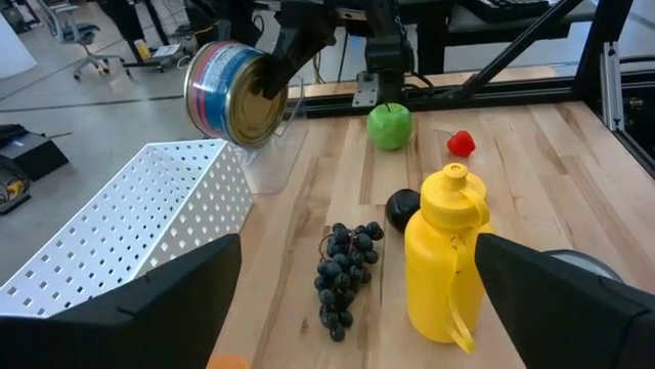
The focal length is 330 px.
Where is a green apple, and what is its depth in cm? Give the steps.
Pixel: (390, 117)
Edges: (389, 104), (389, 149)
Span in pixels = 149 - 104 = 45 px
Real span ~ 7.8 cm
Distance from the camera = focal length * real span / span in pixels = 330 * 7.8 / 45 = 57.2 cm
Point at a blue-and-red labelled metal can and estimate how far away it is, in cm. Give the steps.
Pixel: (235, 116)
Edges: (186, 78), (284, 107)
Span in pixels = sqrt((284 - 186)**2 + (107 - 78)**2) = 102 px
Real span ~ 8.4 cm
Distance from the camera = focal length * real span / span in pixels = 330 * 8.4 / 102 = 27.2 cm
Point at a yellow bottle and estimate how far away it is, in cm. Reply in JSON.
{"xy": [446, 224], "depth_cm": 24.1}
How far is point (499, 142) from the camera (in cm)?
56.8
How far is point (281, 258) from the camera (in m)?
0.450
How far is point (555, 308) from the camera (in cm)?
7.5
